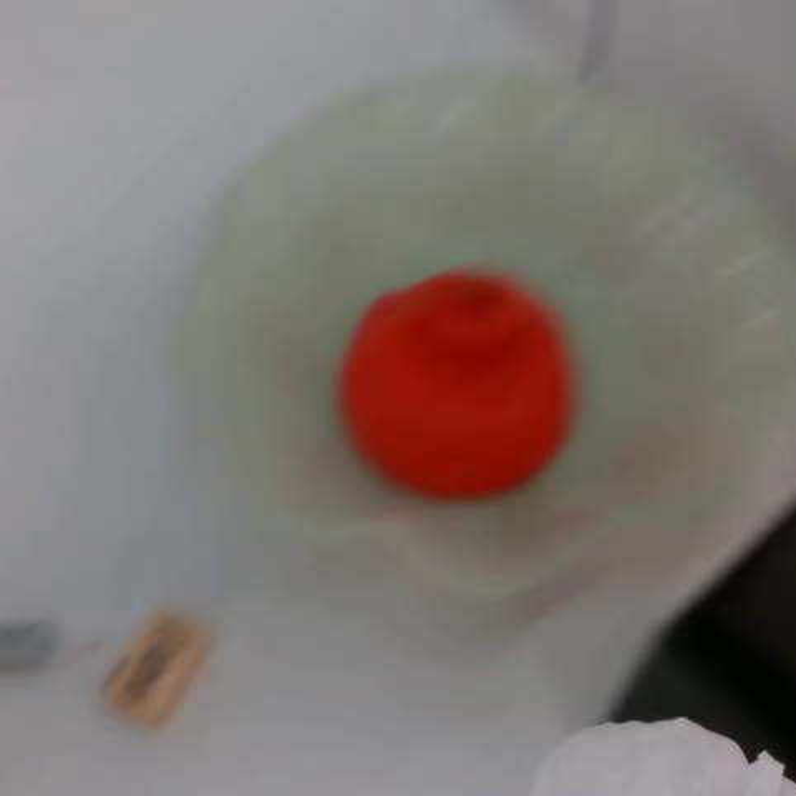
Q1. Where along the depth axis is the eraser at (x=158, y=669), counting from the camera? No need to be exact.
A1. 33 cm.

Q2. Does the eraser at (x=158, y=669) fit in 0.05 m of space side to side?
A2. Yes.

